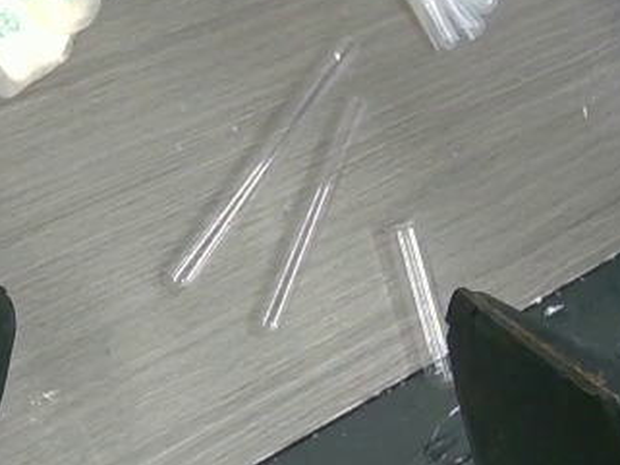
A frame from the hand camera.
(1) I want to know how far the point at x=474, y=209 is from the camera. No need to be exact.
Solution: 48 centimeters or so.
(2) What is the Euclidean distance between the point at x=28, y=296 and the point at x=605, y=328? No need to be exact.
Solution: Approximately 37 centimeters.
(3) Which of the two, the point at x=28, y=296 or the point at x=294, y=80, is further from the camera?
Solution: I think the point at x=294, y=80.
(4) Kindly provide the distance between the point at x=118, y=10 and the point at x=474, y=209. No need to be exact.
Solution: roughly 24 centimeters
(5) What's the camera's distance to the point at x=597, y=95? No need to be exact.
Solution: Estimated at 53 centimeters.
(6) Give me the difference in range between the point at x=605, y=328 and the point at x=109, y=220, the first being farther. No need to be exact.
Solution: The point at x=605, y=328 is 13 centimeters farther back.
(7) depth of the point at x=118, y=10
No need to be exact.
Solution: It's about 40 centimeters away.
